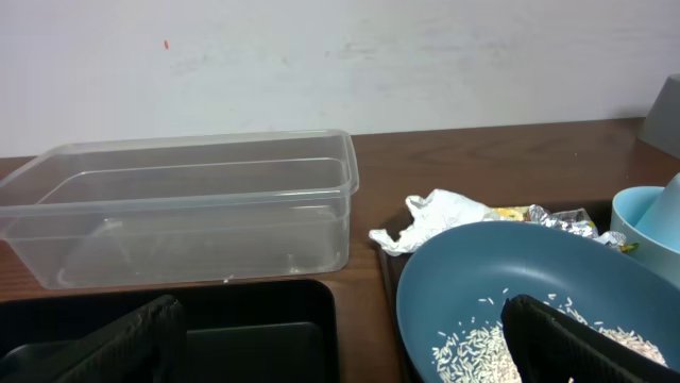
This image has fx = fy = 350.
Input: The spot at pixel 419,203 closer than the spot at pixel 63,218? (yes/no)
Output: no
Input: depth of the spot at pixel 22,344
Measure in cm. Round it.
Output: 27
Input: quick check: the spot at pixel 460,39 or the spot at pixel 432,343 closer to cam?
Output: spot at pixel 432,343
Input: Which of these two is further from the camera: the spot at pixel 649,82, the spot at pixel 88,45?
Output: spot at pixel 649,82
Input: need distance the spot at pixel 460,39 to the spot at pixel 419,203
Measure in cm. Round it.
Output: 33
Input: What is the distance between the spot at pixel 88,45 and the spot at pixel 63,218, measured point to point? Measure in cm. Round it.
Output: 38
